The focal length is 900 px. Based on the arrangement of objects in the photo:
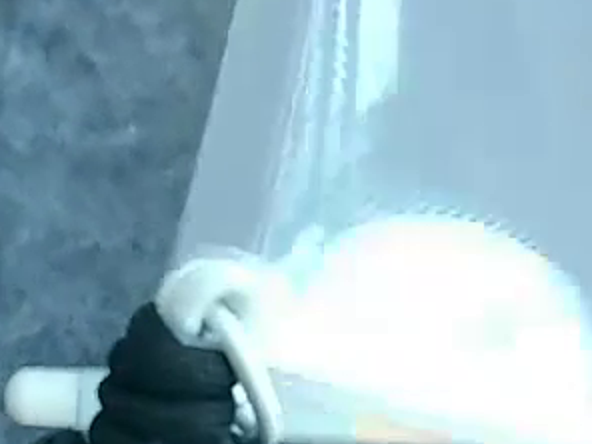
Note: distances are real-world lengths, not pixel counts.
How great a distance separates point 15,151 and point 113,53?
31 mm

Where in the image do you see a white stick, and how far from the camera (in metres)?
[49,395], 0.175 metres

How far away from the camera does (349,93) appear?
8.25 inches

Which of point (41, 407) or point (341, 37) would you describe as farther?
point (341, 37)

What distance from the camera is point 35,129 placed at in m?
0.195

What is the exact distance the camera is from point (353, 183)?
0.670 feet

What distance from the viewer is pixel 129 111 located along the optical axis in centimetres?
20.0

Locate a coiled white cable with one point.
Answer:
(161, 395)

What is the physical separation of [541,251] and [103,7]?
11.3 centimetres

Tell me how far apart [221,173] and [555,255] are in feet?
0.253

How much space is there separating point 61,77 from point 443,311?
0.323 ft

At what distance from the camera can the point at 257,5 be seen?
0.210 metres

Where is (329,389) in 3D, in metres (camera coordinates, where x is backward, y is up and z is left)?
(-0.190, -0.035, -0.007)

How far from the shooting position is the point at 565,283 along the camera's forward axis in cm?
20.9

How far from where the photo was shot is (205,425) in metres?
0.119

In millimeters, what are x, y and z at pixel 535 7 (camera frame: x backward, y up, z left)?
(-224, 50, -55)

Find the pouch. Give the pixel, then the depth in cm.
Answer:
[505,107], 21.7 cm

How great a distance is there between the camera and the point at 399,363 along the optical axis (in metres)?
0.195
